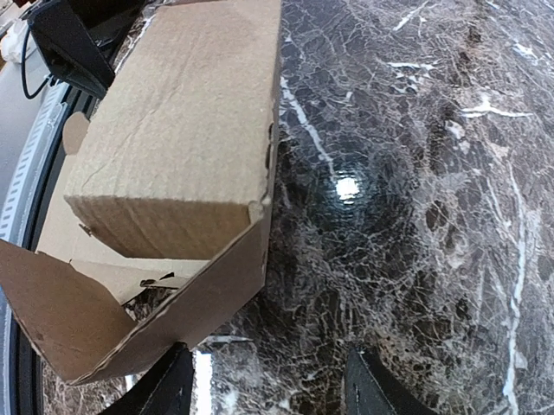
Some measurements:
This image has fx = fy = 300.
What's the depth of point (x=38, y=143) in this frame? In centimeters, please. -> 28.0
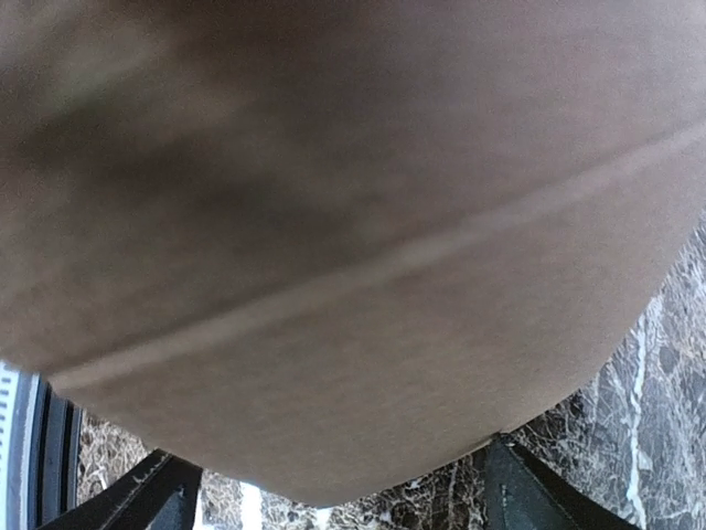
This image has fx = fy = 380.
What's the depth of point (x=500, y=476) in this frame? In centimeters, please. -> 8.3
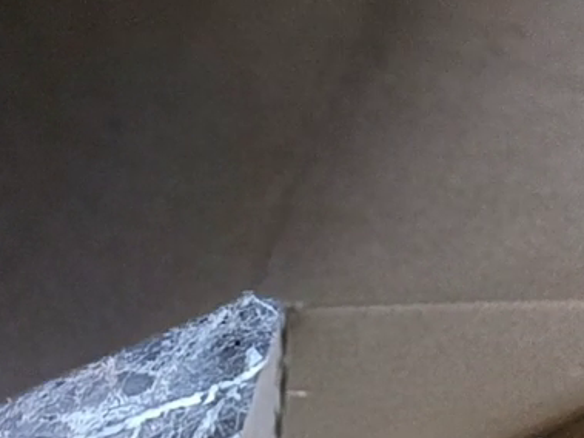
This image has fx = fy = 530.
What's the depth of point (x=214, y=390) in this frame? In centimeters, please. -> 23.1
